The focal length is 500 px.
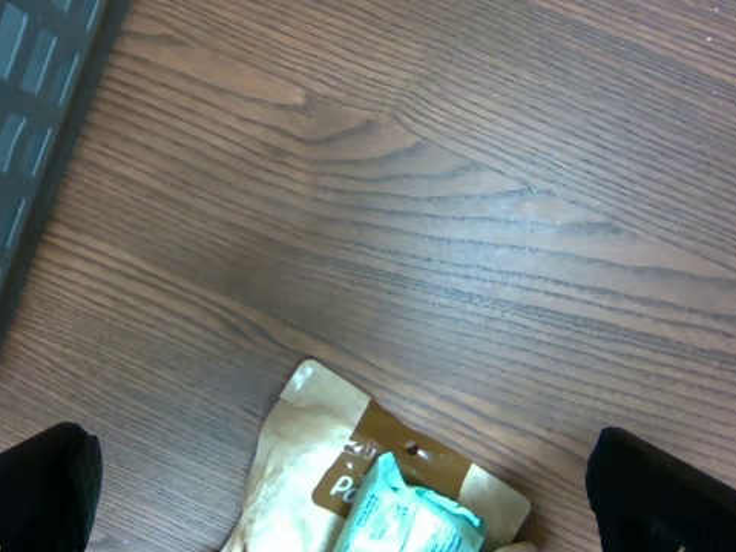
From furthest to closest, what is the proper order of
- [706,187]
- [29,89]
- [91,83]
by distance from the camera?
1. [706,187]
2. [91,83]
3. [29,89]

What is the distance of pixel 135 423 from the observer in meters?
0.277

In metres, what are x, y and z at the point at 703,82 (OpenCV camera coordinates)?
(0.177, -0.103, 0.275)

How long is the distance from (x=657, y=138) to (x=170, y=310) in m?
0.281

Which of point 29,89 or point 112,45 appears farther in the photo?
point 112,45

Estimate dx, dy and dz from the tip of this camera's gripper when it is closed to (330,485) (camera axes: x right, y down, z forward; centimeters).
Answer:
(-1.3, 7.6, 16.5)

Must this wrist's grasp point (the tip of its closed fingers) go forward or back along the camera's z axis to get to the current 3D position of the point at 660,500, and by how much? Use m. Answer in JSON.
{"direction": "back", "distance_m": 0.020}

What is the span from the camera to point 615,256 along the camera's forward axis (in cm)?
28.0

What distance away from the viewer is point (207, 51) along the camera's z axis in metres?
0.263

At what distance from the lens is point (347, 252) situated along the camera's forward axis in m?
0.274

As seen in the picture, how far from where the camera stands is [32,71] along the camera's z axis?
0.195 metres

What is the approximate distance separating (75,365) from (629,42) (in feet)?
1.157

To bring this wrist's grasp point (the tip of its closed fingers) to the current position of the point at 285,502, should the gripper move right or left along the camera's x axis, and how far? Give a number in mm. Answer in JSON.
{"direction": "left", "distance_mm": 35}

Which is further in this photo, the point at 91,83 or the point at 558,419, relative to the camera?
the point at 558,419

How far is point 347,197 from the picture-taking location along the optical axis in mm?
272

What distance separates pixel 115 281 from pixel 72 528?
0.205m

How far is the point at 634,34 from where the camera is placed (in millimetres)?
272

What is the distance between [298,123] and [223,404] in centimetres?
16.2

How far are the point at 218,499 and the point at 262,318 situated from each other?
11.0 cm

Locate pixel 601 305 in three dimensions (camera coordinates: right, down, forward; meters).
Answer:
(0.127, 0.016, 0.281)

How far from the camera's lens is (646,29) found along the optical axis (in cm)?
27.2

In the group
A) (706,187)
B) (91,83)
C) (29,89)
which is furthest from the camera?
(706,187)

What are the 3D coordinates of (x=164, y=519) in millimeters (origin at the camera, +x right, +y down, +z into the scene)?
(-119, 142, 282)

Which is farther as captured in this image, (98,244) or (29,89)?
(98,244)

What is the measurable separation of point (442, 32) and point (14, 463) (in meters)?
0.268

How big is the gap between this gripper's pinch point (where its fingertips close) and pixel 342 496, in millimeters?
183

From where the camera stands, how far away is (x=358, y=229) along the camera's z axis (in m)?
0.273
